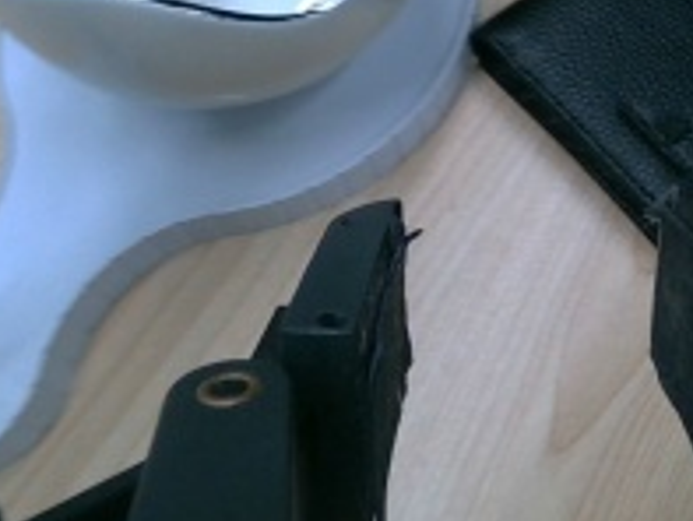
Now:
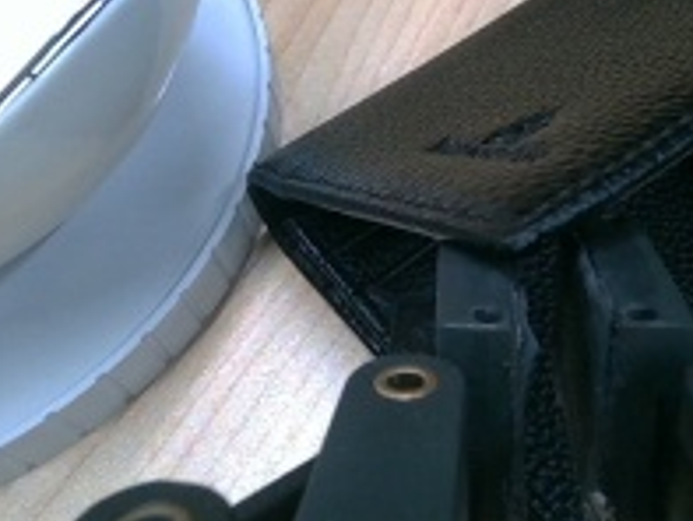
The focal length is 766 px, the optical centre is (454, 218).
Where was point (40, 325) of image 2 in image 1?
[353, 111]
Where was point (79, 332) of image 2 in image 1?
[375, 115]
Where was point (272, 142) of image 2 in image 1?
[478, 5]
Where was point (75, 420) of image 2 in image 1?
[375, 166]
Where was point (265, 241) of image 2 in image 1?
[476, 67]
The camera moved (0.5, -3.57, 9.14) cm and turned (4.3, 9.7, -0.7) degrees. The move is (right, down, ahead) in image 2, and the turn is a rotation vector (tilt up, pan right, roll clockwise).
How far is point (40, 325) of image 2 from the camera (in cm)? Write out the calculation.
Match in image 1: (353, 111)
Lens distortion: small
Without the rotation = (353, 111) rotated by (-4.3, -9.7, 0.7) degrees = (219, 164)
Shift in x = 219 − 40 = 179 px
Pixels from centre = 219 − 454 = -235 px
Depth = (focal length × move right − pixels from centre × move ahead) / shift = (766 × 0.5 − (-235) × 9.14) / 179 = (383 − (-2147.9)) / 179 = 2530.9 / 179 = 14.1 cm
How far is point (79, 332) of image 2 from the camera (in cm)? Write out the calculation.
Match in image 1: (375, 115)
Lens distortion: small
Without the rotation = (375, 115) rotated by (-4.3, -9.7, 0.7) degrees = (242, 169)
Shift in x = 242 − 79 = 163 px
Pixels from centre = 242 − 454 = -212 px
Depth = (focal length × move right − pixels from centre × move ahead) / shift = (766 × 0.5 − (-212) × 9.14) / 163 = (383 − (-1937.68)) / 163 = 2320.68 / 163 = 14.2 cm
